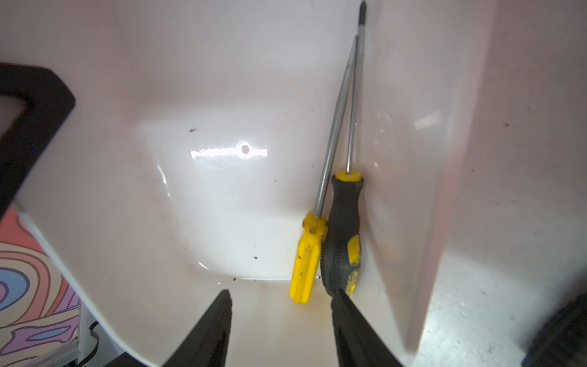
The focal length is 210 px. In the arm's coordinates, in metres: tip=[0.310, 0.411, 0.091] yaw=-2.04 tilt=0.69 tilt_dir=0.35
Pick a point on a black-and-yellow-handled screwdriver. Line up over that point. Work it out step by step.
Black-and-yellow-handled screwdriver: pixel (342, 222)
Where the gripper would land: (322, 266)
Offset right in the image ~ 0.012 m
Offset up in the image ~ 0.029 m
Image right, in the arm's axes = (cos(yaw), sin(yaw)) = (cos(-2.04), sin(-2.04)) = (-0.452, -0.892)
Image up, in the arm's axes = (-sin(yaw), cos(yaw)) = (0.892, -0.452)
Move = offset right * image right + offset up * image up = 0.012 * (-0.452, -0.892) + 0.029 * (0.892, -0.452) = (0.020, -0.024) m
Goal = tip + move = (0.310, 0.411) + (0.020, -0.024) = (0.330, 0.387) m
Length of the move = sqrt(0.020**2 + (-0.024)**2) = 0.031 m
Lined up already (within 0.02 m)? 0.031 >= 0.02, so no
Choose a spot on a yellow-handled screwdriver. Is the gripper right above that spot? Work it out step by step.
Yellow-handled screwdriver: pixel (306, 254)
Where the gripper would land: (322, 266)
Offset right in the image ~ -0.010 m
Offset up in the image ~ 0.007 m
Image right, in the arm's axes = (cos(yaw), sin(yaw)) = (cos(-2.04), sin(-2.04)) = (-0.452, -0.892)
Image up, in the arm's axes = (-sin(yaw), cos(yaw)) = (0.892, -0.452)
Move = offset right * image right + offset up * image up = -0.010 * (-0.452, -0.892) + 0.007 * (0.892, -0.452) = (0.011, 0.006) m
Goal = tip + move = (0.310, 0.411) + (0.011, 0.006) = (0.321, 0.417) m
Length of the move = sqrt(0.011**2 + 0.006**2) = 0.013 m
Lined up (within 0.02 m)? 0.013 < 0.02, so yes
